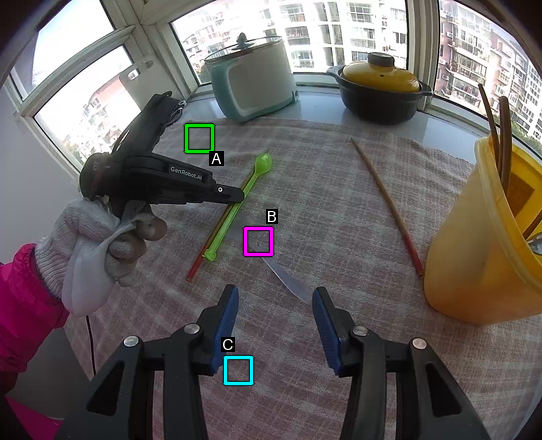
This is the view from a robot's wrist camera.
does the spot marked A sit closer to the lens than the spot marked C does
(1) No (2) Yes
1
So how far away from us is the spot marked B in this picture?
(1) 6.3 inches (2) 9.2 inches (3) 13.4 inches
2
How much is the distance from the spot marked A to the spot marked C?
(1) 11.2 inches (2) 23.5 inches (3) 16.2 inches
3
